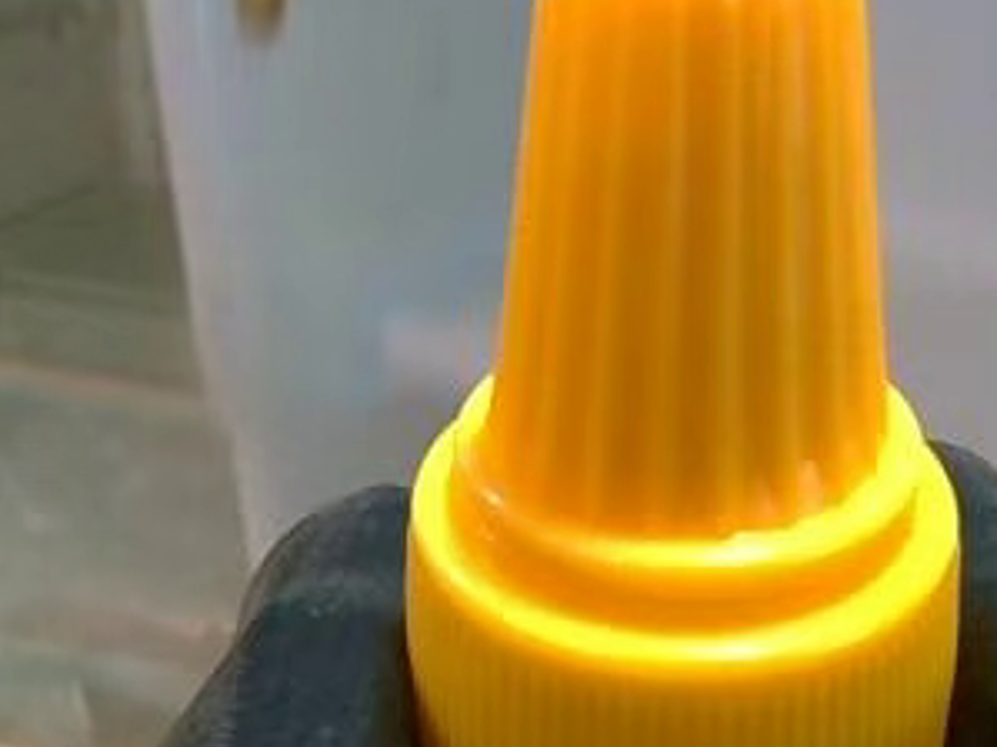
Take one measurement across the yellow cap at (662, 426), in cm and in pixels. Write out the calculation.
Physical span ≈ 2.3 cm
Edge pixels: (451, 426), (918, 426)
Span in the image = 918 - 451 = 467 px
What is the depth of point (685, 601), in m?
0.06
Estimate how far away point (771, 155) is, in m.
0.06
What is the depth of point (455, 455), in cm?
6.8
